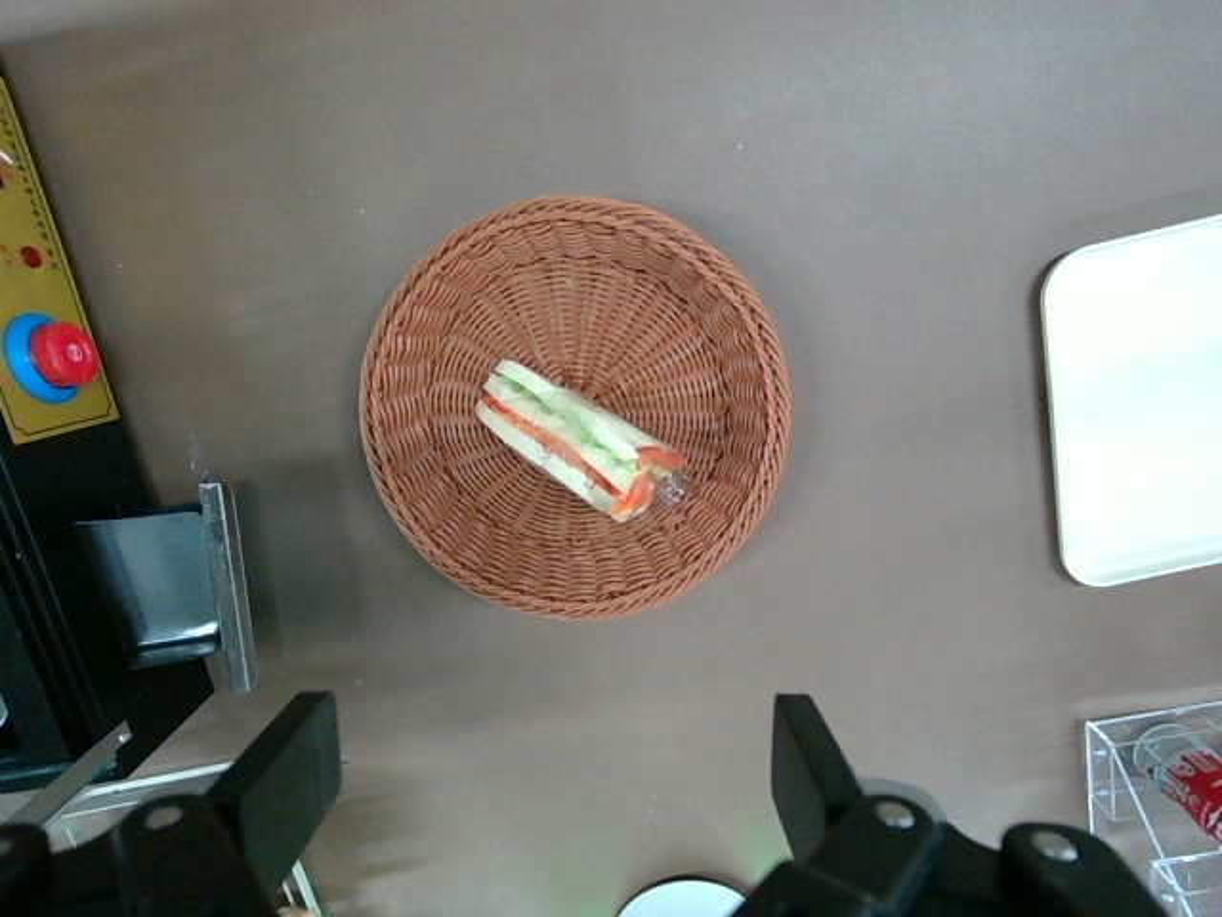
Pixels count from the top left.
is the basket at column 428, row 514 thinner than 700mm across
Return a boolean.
true

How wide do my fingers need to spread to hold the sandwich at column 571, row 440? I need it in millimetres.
55mm

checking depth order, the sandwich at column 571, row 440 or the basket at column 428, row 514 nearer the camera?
the sandwich

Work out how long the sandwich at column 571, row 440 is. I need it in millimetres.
159mm

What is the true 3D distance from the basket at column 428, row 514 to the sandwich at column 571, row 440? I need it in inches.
6in

